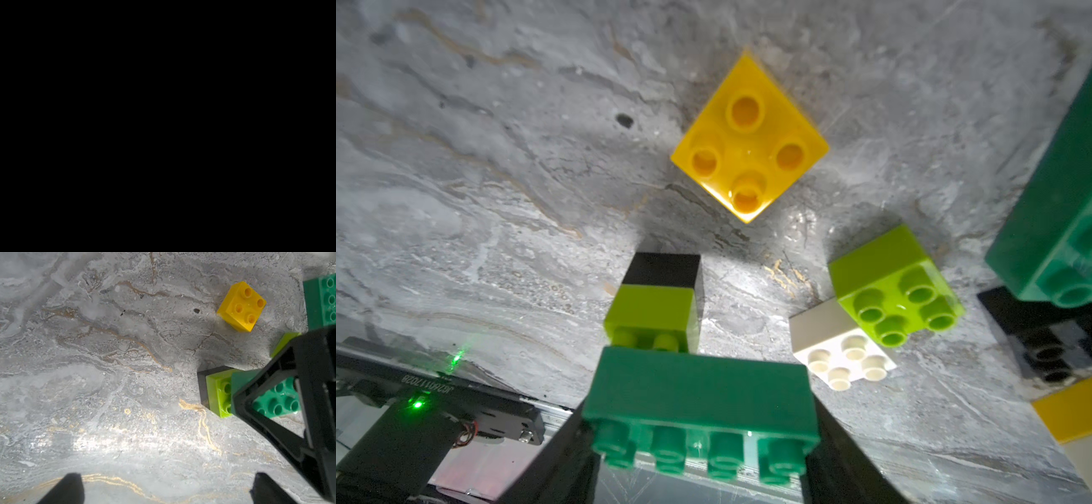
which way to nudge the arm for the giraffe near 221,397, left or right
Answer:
right
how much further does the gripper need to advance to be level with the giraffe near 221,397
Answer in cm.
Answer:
8.8
